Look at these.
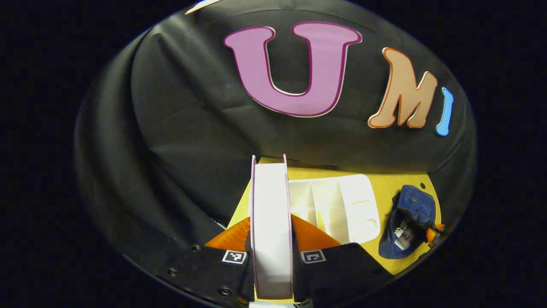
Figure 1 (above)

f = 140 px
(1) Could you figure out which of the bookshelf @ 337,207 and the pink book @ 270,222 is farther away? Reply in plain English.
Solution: The bookshelf sits farther back.
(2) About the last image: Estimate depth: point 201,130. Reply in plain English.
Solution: Roughly 43.9cm from the viewpoint.
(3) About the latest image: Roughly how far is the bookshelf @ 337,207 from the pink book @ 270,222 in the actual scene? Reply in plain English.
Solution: Around 33.5cm, point to point.
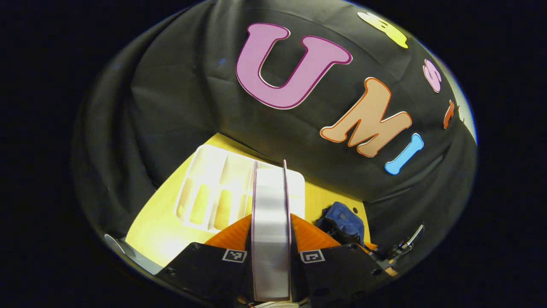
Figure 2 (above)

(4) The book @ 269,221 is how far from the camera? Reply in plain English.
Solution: 10.5cm, roughly.
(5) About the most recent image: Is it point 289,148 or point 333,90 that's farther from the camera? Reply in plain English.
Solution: Point 289,148.
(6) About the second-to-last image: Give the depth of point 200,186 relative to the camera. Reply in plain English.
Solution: 54.0cm, roughly.
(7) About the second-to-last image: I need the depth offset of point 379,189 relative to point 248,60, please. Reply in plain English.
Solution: Point 379,189 sits 19.9cm further back.
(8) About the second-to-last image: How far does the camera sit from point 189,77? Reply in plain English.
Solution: It's roughly 30.9cm from the lens.
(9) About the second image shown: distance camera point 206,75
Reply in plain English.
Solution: Its depth is about 37.3cm.
